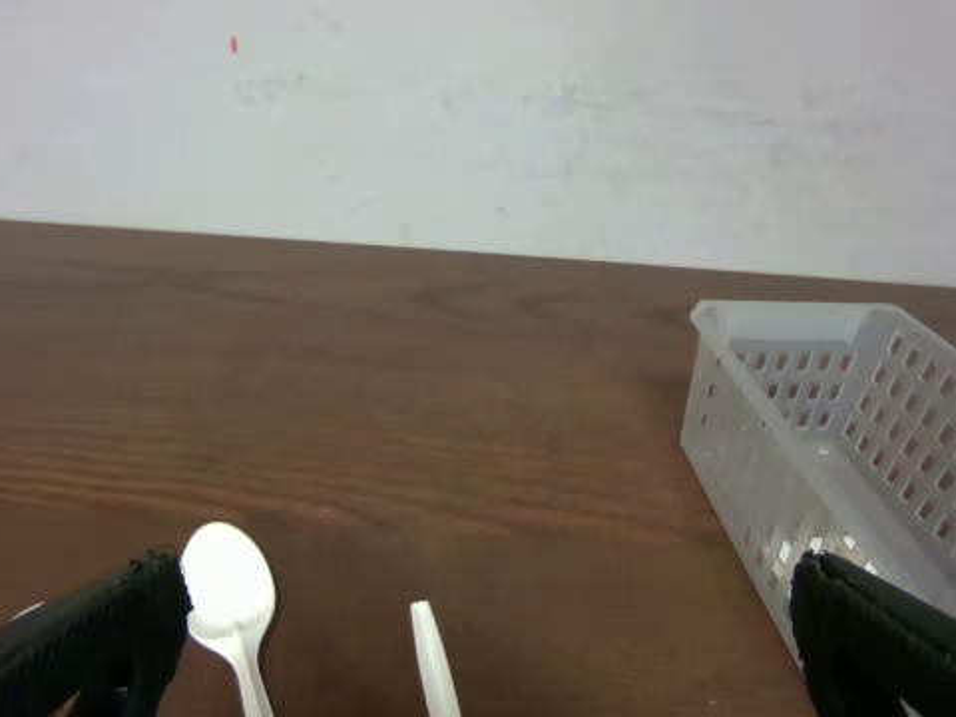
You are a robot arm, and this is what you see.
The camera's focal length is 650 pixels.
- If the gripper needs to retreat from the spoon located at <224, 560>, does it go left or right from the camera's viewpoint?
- Right.
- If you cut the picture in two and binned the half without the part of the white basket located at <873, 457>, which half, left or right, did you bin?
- Left.
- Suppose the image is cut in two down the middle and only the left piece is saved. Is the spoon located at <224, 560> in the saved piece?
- Yes.
